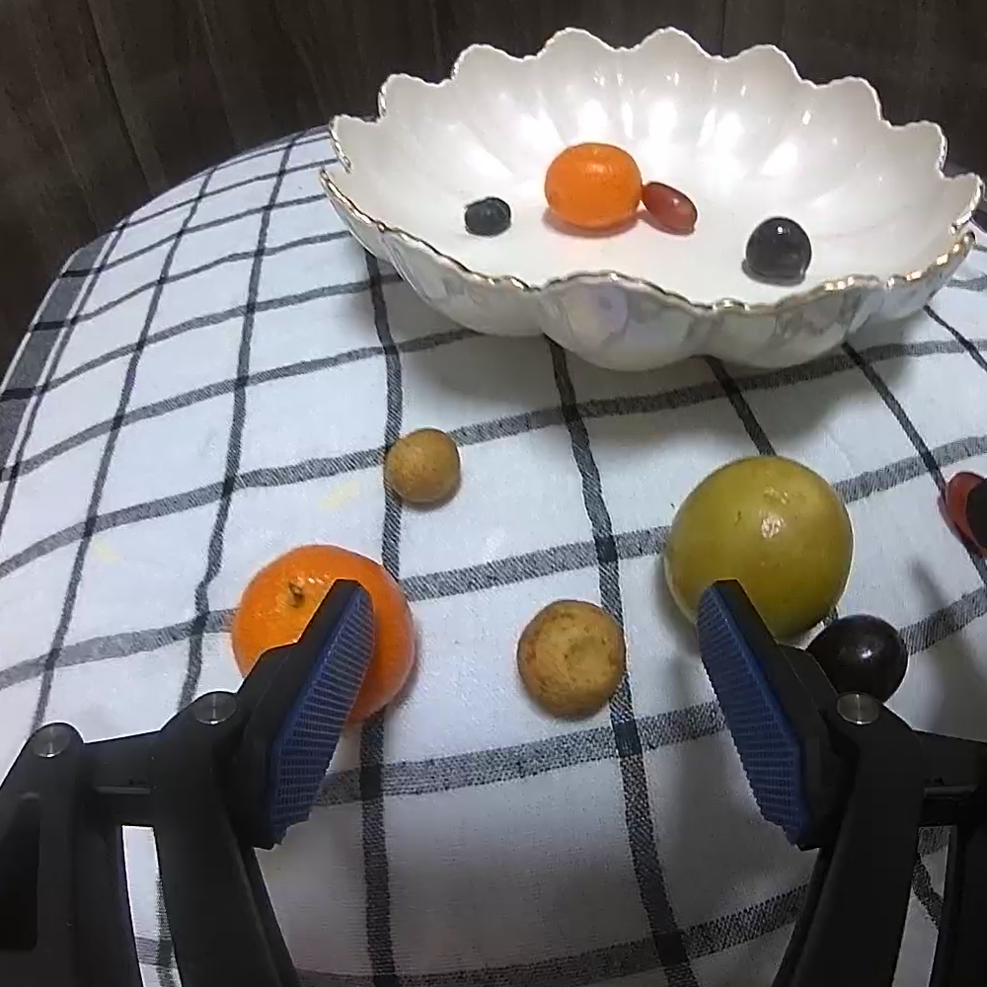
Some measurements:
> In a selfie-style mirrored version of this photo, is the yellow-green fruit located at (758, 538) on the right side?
no
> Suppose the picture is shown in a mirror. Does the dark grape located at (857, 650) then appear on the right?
no
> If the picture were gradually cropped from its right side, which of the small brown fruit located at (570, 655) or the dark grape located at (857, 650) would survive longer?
the small brown fruit
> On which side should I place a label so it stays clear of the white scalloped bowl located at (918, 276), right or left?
left
